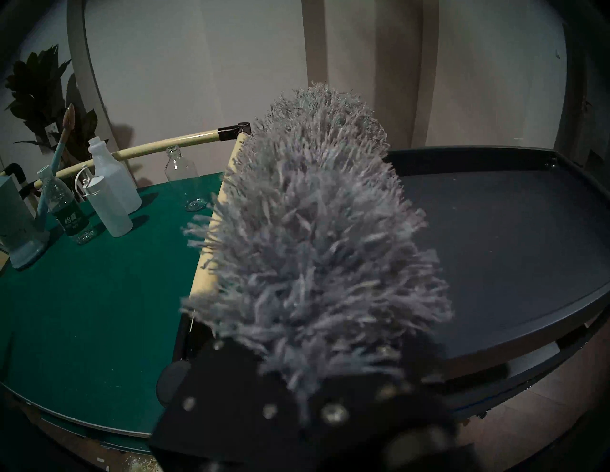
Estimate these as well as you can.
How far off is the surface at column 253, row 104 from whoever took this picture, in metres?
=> Estimated at 1.244 metres.
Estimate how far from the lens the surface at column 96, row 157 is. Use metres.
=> Approximately 0.430 metres.
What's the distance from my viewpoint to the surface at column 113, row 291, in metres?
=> It's 0.338 metres away.
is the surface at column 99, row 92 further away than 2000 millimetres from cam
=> No.
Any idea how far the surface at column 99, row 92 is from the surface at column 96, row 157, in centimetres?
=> Roughly 133.6 centimetres.
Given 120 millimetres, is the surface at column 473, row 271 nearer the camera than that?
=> No.
